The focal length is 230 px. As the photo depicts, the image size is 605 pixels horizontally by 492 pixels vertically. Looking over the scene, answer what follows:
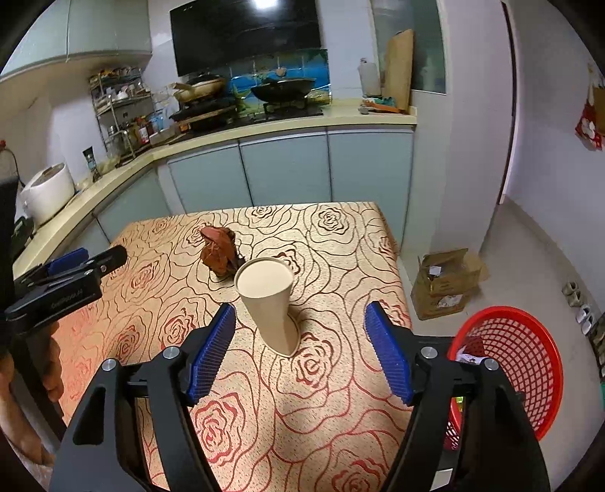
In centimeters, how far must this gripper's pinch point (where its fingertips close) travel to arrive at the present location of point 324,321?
13.6

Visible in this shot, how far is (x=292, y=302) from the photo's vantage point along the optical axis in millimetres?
281

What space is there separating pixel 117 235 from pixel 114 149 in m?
0.648

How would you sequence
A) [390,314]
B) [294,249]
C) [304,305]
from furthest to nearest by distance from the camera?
1. [294,249]
2. [304,305]
3. [390,314]

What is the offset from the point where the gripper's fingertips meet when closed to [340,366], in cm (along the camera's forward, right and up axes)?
(8.1, 3.9, -8.1)

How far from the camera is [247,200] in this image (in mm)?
1031

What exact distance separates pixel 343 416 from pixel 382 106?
105.8 centimetres

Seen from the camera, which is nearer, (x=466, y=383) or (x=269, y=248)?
(x=466, y=383)

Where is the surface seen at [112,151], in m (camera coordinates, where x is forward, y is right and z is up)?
(0.883, -1.031, 0.531)

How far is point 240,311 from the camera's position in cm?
27.9

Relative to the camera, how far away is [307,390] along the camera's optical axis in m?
0.194

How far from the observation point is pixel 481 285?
98.8cm

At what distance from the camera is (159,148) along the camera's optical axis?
3.009 feet

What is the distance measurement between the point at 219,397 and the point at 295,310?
0.135 m

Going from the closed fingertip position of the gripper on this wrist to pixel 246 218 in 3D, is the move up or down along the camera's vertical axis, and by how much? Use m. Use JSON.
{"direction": "up", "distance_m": 0.095}

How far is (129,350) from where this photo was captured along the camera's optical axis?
23.4cm

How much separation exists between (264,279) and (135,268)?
1.103 ft

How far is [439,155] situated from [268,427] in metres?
0.894

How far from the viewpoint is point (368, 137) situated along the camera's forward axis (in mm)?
848

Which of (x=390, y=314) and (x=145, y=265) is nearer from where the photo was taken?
(x=390, y=314)

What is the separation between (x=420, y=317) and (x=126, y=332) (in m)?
1.058

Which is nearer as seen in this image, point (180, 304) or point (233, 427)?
point (233, 427)

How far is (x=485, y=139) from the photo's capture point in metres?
0.557

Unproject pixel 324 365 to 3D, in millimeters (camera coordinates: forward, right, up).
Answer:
(213, 24, -117)

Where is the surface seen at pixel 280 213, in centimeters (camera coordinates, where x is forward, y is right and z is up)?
(44.8, -4.0, 6.9)

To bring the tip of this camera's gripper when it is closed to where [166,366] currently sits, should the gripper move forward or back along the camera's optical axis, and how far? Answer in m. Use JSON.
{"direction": "back", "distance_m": 0.064}

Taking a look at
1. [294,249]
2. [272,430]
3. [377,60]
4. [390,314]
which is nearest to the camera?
[272,430]
